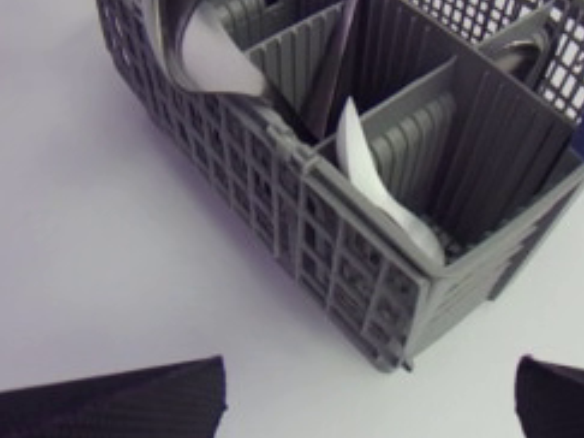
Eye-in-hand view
> is point column 255, row 128 further away than 100 mm from cam
(A) Yes
(B) No
(A)
> is point column 22, row 135 further away than 200 mm from cam
(A) No
(B) Yes
(B)
> is point column 469, row 265 further away than 300 mm from cam
(A) No
(B) Yes
(A)
> is point column 6, row 145 further away than 160 mm from cam
(A) Yes
(B) No
(A)
> is point column 229, row 13 further away than 520 mm from cam
(A) Yes
(B) No
(B)
